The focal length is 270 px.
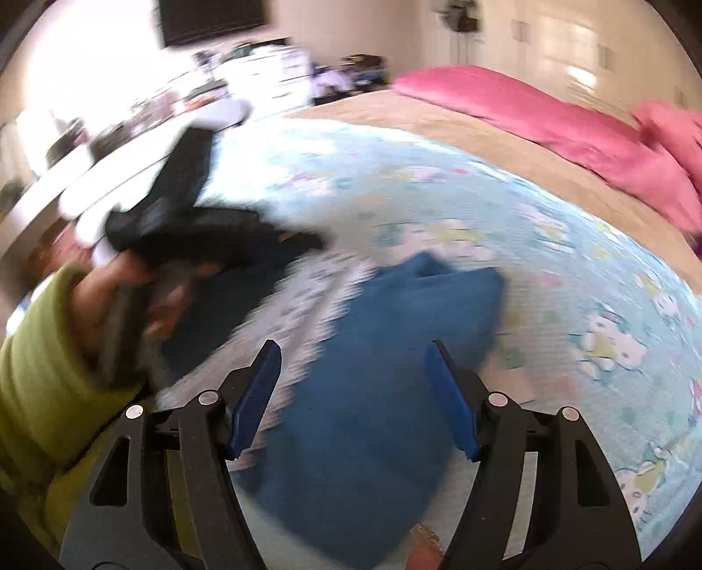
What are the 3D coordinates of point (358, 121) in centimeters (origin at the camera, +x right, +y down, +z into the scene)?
(2.4, -46.7, 70.3)

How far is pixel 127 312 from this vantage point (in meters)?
0.14

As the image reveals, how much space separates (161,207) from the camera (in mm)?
134

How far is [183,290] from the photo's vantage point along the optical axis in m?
0.17

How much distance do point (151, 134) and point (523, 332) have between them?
1650mm

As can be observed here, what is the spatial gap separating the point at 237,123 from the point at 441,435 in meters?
1.73

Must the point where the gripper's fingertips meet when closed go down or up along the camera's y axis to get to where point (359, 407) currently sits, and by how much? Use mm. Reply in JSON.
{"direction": "down", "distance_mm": 46}

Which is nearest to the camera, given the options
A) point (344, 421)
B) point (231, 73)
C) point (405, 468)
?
point (405, 468)

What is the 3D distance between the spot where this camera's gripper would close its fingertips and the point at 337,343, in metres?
0.07

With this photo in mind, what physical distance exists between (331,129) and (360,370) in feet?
2.15

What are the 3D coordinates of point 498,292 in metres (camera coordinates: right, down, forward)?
(0.122, 0.011, 0.200)

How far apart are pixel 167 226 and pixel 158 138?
4.795 ft

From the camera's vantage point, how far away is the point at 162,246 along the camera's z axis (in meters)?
0.14

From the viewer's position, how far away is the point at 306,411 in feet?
0.53

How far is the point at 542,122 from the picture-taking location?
0.55 meters

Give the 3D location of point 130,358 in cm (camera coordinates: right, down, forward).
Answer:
(-15.7, 5.7, 14.0)

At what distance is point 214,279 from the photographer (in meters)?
0.24

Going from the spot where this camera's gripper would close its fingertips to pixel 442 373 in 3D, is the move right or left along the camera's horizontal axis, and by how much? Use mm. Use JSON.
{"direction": "right", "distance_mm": 34}

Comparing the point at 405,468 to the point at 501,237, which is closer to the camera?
the point at 405,468

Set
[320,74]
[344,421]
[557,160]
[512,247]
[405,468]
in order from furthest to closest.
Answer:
[320,74], [557,160], [512,247], [344,421], [405,468]

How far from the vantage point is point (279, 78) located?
134.6 cm

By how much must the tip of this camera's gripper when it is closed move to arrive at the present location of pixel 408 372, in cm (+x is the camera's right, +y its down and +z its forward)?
(3.8, 2.6, 4.4)

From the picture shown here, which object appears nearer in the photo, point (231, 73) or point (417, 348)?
point (417, 348)

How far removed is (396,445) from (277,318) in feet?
0.43

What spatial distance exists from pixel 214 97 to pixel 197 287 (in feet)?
5.17

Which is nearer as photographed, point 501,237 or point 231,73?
point 501,237

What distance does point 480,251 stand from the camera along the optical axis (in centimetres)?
27.7
